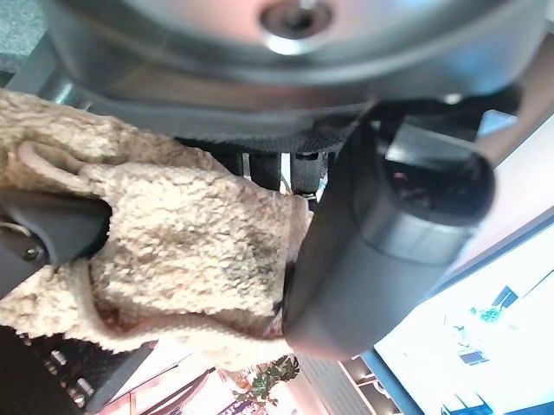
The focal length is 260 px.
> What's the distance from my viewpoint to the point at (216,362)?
0.101 metres
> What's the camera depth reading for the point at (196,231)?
0.084 metres
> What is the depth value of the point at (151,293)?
0.084 metres
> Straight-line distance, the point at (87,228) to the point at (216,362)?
0.066 metres
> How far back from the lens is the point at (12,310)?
0.096 metres
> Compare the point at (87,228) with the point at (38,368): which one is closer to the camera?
the point at (87,228)
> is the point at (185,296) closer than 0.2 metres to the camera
yes
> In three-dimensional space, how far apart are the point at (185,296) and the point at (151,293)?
0.011 metres
